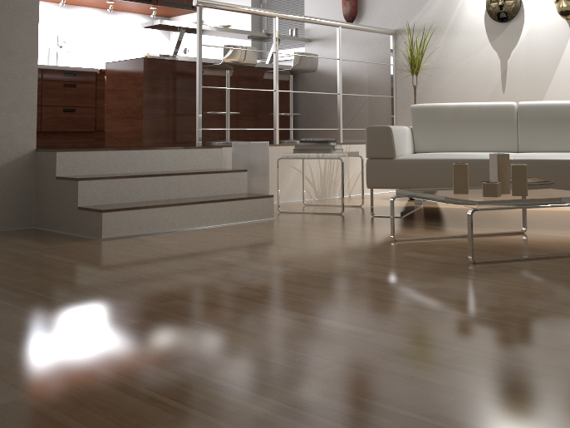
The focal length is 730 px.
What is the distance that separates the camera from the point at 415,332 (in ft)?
6.64

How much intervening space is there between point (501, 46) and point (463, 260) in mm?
3330

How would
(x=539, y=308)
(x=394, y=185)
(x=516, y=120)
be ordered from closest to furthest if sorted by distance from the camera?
(x=539, y=308) < (x=394, y=185) < (x=516, y=120)

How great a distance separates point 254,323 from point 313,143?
2.98 meters

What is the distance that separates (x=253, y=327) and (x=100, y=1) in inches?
264

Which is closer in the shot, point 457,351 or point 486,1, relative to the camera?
point 457,351

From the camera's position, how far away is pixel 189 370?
68.3 inches

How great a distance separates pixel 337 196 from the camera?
20.2 feet

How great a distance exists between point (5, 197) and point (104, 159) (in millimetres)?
576

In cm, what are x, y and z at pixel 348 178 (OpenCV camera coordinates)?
(54, -31, 625)

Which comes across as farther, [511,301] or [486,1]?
[486,1]

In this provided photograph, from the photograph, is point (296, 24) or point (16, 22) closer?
point (16, 22)

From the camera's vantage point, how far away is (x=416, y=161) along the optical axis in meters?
4.46

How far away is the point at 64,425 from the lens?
143cm

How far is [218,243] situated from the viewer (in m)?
3.63

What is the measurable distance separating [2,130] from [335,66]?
3.84 metres

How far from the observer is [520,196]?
10.5ft

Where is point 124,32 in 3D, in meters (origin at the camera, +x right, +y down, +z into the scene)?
(-1.97, -2.19, 8.66)

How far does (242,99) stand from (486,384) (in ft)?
18.6

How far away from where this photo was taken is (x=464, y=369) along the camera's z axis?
5.65 feet

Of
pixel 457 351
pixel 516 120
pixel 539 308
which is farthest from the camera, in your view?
pixel 516 120

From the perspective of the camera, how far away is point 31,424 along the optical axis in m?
1.44

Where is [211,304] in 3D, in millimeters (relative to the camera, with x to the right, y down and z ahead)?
(-229, 274, 2366)
